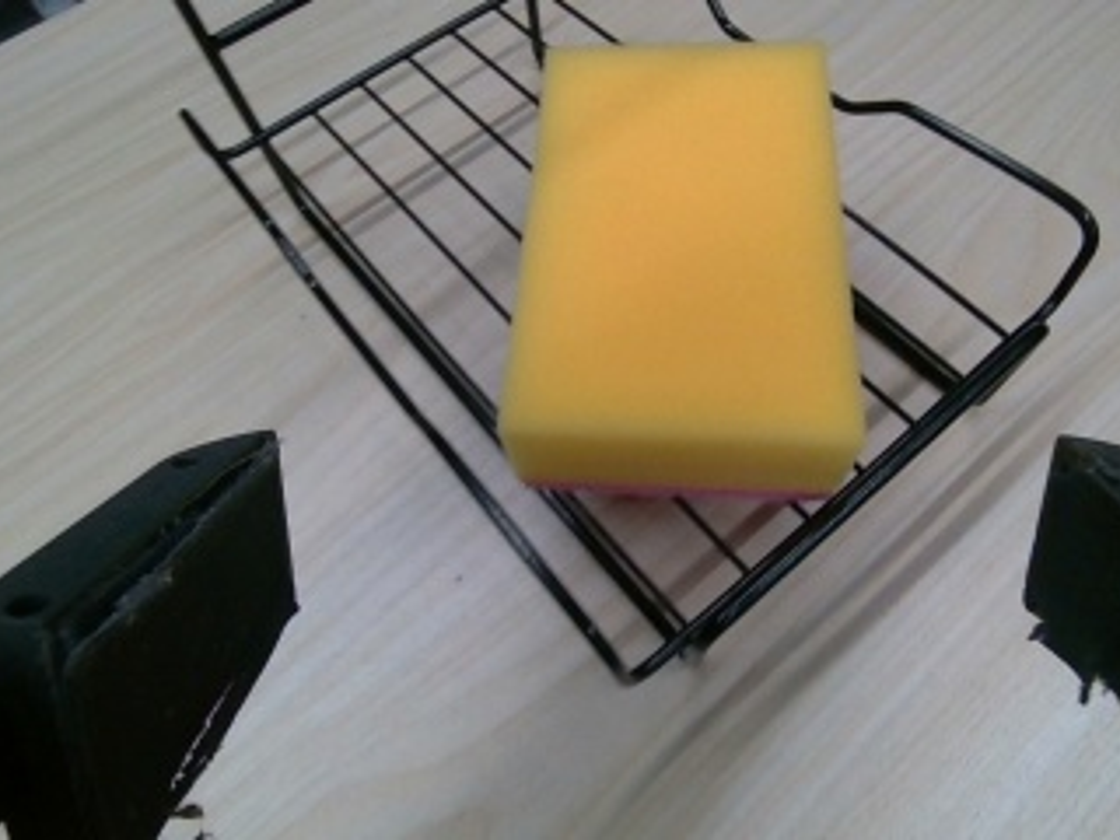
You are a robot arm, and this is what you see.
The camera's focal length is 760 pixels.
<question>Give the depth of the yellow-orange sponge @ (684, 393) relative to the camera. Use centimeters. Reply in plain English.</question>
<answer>The camera is separated from the yellow-orange sponge @ (684, 393) by 15 centimeters.</answer>
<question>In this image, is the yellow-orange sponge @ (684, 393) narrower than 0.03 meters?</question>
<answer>nope</answer>
